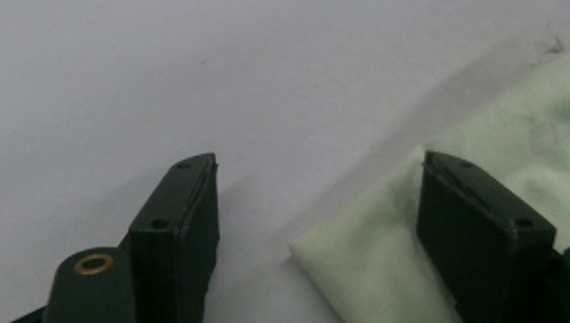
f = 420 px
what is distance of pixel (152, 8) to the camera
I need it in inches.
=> 5.7
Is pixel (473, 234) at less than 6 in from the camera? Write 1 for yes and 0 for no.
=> 1
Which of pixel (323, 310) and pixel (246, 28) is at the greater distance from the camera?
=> pixel (246, 28)
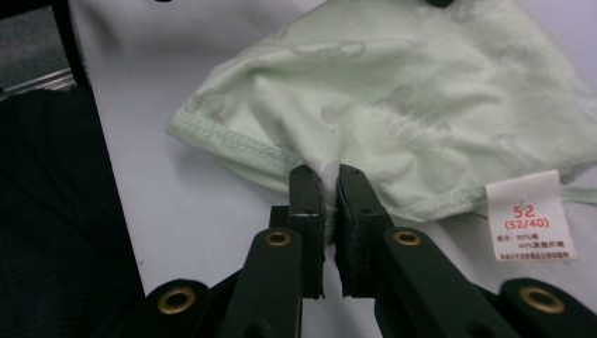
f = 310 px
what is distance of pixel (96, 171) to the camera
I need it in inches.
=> 8.5
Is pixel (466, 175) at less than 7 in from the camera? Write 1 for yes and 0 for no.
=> 1
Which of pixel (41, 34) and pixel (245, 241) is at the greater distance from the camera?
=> pixel (41, 34)
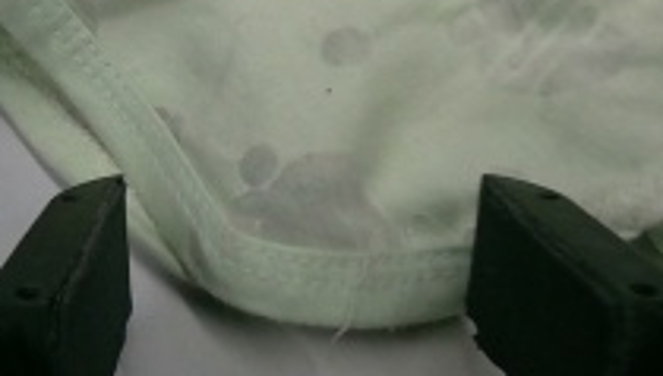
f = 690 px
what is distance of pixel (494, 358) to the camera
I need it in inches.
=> 3.5
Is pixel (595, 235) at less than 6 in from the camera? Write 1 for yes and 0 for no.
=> 1
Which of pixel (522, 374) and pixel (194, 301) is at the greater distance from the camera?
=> pixel (194, 301)
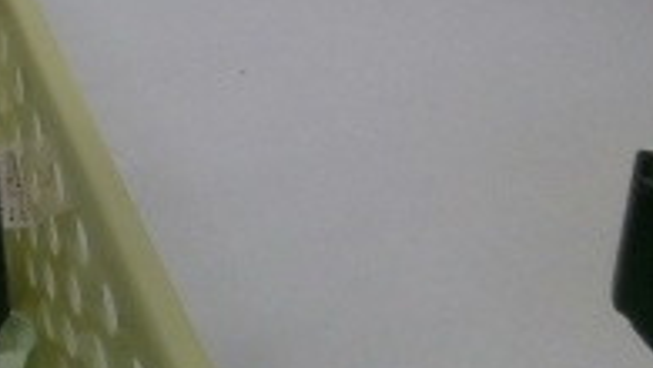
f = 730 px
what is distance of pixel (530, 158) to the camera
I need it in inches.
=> 11.3
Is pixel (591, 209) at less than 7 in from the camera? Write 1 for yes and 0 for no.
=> 0
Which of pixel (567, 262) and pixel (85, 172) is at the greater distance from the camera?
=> pixel (567, 262)
